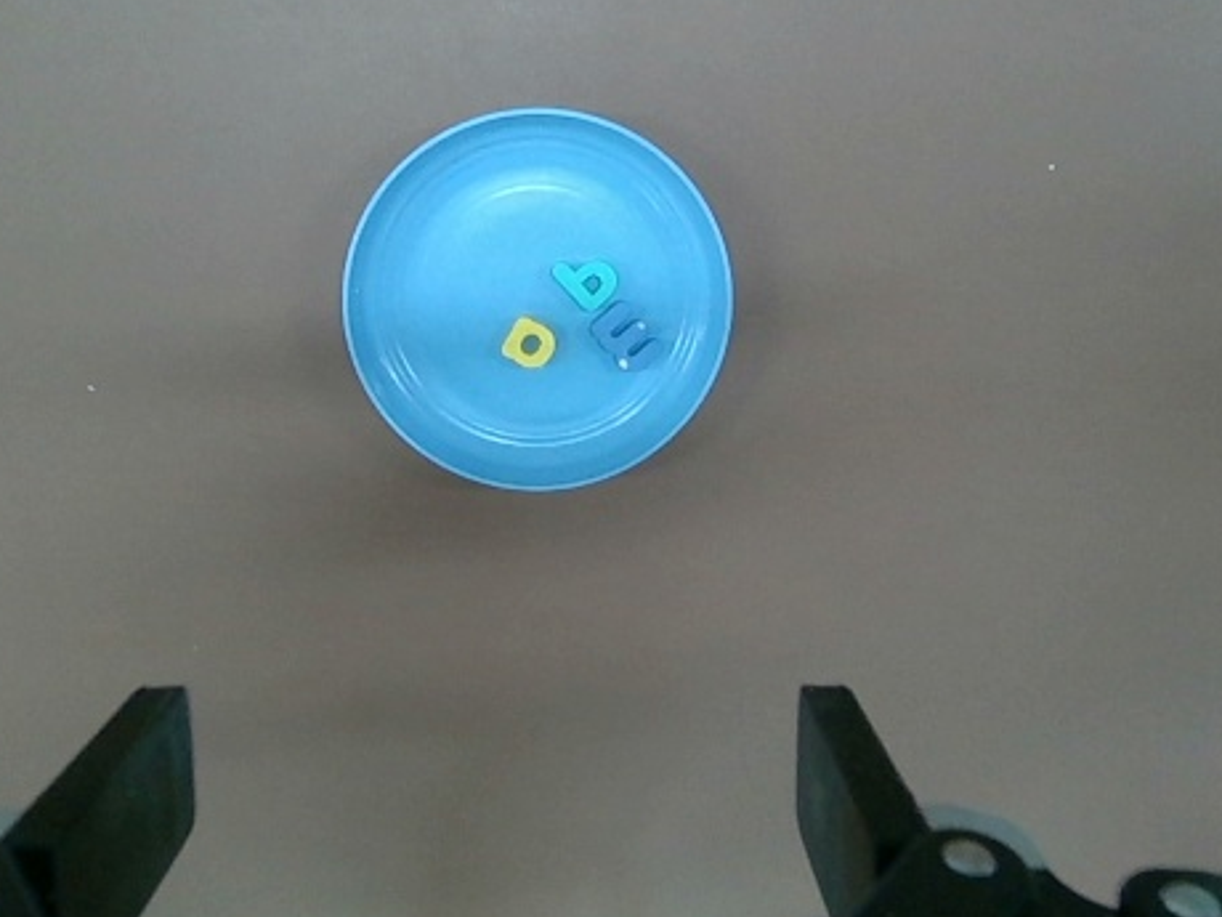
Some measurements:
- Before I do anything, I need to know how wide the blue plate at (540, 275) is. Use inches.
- About 7.8in, judging by the image.
